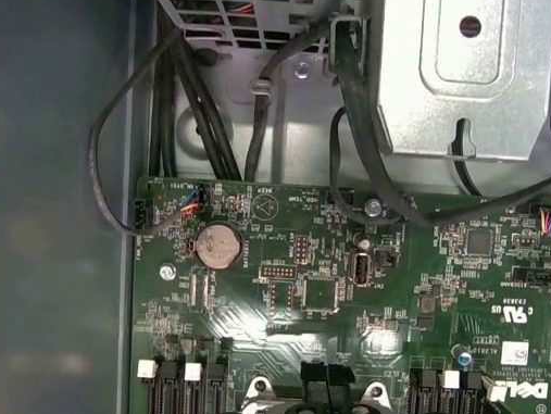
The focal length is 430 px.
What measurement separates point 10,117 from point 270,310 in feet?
0.43

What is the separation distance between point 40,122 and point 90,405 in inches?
4.56

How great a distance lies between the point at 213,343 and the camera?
0.21m

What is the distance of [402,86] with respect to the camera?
0.387 ft

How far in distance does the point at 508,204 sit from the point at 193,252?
0.15 metres

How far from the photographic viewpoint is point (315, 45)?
0.638 ft

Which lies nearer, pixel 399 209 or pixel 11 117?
pixel 11 117

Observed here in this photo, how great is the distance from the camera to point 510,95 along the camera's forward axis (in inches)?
4.59

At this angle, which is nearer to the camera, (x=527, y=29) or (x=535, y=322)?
(x=527, y=29)

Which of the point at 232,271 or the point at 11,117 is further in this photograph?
the point at 232,271

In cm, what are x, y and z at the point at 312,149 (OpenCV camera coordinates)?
(1.9, -2.9, 21.6)

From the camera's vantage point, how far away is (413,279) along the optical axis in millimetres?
203

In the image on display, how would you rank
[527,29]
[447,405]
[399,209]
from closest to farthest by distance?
[527,29] < [399,209] < [447,405]

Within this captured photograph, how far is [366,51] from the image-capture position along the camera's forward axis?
132 millimetres

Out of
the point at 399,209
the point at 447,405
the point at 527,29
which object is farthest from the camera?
the point at 447,405

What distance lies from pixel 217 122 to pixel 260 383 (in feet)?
0.42

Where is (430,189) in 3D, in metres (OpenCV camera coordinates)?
(0.079, -0.009, 0.213)

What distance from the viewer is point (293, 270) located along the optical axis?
205 mm

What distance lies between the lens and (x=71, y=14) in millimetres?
150

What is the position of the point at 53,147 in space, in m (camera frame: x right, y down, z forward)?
(-0.071, -0.019, 0.141)

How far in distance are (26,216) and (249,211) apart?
0.10 m

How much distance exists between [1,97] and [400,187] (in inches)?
6.54

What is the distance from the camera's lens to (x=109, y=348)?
0.19m
